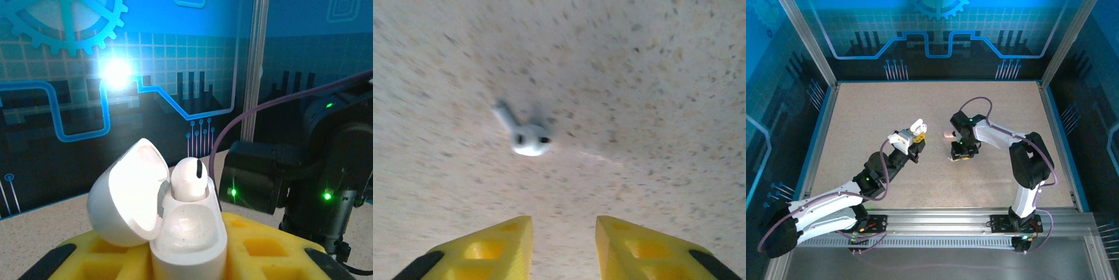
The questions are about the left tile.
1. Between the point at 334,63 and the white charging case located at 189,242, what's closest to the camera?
the white charging case located at 189,242
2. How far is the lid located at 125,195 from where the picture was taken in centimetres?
around 5.6 centimetres
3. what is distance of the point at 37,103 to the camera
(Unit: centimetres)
around 50.6 centimetres
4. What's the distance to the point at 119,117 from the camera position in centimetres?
around 62.3 centimetres
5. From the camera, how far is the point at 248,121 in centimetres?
around 90.2 centimetres
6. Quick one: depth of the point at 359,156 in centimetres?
around 16.6 centimetres
